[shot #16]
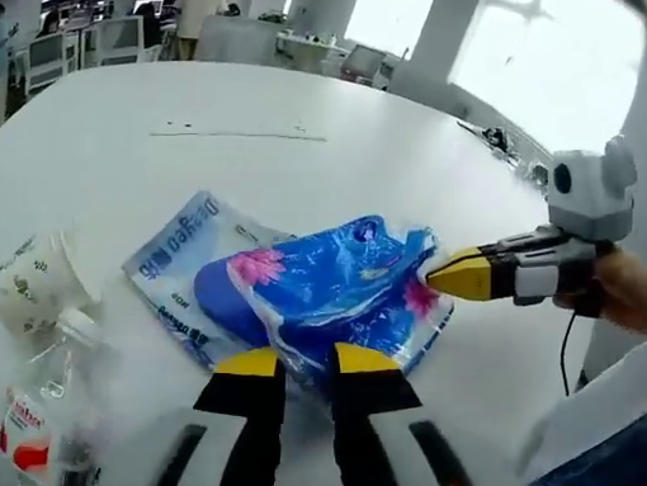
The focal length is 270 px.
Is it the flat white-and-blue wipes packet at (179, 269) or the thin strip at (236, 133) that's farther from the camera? The thin strip, it's more distant.
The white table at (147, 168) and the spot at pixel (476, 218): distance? That's roughly 0.515 meters.
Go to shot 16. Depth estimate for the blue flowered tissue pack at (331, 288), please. Close to 0.137 meters.
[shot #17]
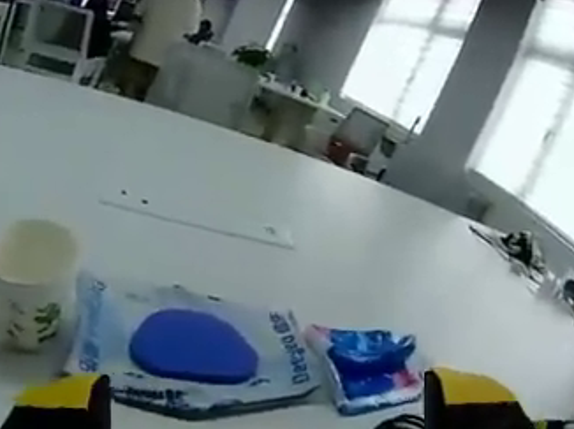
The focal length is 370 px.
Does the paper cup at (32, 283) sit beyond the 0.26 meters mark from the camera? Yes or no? No
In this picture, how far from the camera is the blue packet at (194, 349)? I'd estimate 0.286 meters.
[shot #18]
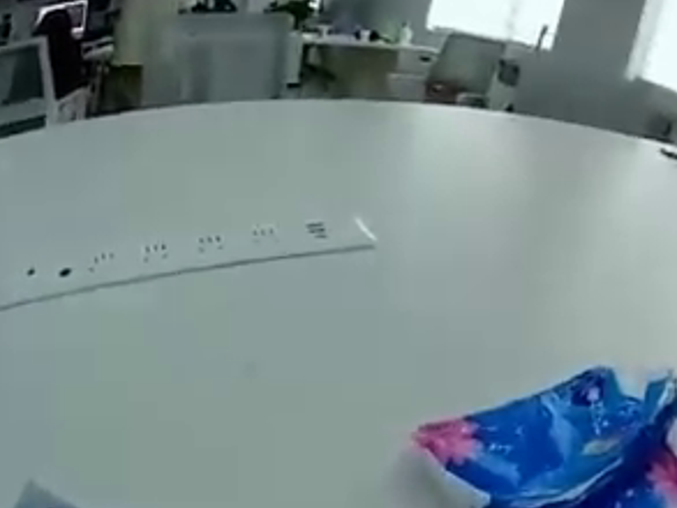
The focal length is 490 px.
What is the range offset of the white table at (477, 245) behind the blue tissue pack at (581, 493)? Estimated 0.240 meters.
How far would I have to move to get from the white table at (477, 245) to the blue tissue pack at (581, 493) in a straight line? Looks like 0.259 meters.
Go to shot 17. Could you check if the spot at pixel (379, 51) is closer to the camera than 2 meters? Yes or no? No
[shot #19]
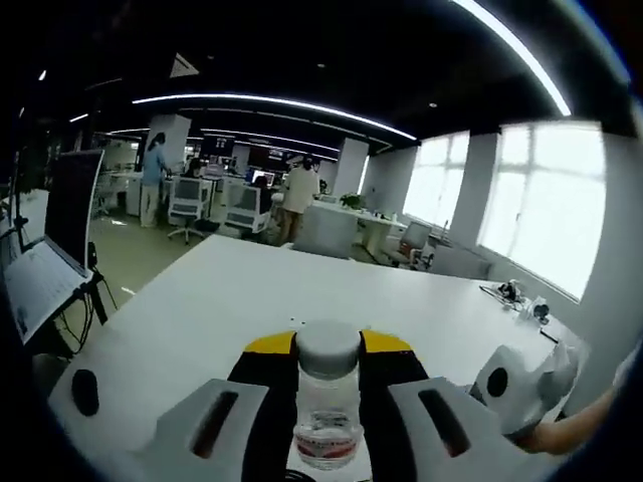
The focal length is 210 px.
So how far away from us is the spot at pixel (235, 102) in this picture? I'd estimate 4.122 meters.
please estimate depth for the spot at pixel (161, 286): It's roughly 0.487 meters from the lens.
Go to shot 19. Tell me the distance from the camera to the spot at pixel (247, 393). Somewhere near 0.051 meters.
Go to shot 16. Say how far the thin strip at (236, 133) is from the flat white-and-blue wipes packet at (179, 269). Close to 0.266 meters.
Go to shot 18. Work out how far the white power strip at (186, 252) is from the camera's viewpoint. 0.345 meters, roughly.
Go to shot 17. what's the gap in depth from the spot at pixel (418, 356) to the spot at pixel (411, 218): My estimate is 0.608 meters.
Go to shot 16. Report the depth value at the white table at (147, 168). It's about 0.261 meters away.
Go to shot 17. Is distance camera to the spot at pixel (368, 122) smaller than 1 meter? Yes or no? No
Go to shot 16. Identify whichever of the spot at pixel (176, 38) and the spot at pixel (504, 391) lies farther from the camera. It would be the spot at pixel (176, 38).
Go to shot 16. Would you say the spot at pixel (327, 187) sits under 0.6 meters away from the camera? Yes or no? Yes
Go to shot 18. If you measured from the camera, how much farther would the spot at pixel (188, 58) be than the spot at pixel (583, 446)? The gap is 1.178 meters.
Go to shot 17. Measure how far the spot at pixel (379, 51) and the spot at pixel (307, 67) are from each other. Just about 1.761 meters.
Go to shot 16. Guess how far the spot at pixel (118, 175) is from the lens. 0.237 meters.
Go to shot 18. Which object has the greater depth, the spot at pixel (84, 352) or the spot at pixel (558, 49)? The spot at pixel (558, 49) lies farther out.
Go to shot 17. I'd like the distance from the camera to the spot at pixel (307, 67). Approximately 5.647 meters.
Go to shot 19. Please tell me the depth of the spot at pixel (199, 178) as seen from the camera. It's 2.500 meters away.
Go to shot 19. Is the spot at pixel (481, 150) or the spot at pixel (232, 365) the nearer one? The spot at pixel (232, 365) sits closer.
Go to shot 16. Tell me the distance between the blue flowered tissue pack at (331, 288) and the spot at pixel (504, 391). Just about 0.234 meters.
